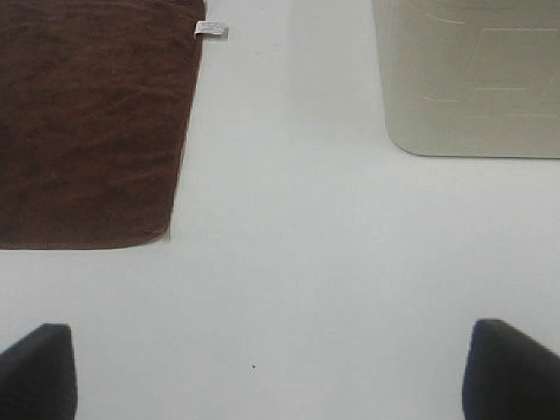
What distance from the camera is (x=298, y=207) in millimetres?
457

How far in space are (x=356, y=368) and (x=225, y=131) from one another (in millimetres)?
234

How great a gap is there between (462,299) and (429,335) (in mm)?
39

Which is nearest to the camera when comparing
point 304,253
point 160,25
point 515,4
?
point 515,4

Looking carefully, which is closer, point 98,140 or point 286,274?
point 286,274

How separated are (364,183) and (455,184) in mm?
72

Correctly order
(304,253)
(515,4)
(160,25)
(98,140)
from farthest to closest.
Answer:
(160,25) > (98,140) > (304,253) > (515,4)

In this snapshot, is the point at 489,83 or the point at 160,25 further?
the point at 160,25

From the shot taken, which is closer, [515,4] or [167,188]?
[515,4]

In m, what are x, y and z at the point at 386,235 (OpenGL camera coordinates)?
(0.080, -0.019, -0.442)

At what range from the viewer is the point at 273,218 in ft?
1.475

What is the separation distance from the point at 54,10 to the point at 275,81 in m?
0.253

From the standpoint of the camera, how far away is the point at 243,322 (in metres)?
0.395

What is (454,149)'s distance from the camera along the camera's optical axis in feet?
1.577

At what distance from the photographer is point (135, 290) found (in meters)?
0.410

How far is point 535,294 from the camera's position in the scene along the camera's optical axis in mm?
412

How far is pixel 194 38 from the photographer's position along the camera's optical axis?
58.7 centimetres

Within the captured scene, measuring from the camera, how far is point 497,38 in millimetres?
393

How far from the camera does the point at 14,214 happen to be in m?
0.448

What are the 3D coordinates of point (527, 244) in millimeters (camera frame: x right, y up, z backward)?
(180, -25, -438)

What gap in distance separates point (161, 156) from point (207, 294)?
0.453ft

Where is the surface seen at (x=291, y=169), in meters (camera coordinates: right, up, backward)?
(0.009, 0.033, -0.482)

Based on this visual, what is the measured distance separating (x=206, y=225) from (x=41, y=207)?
128mm
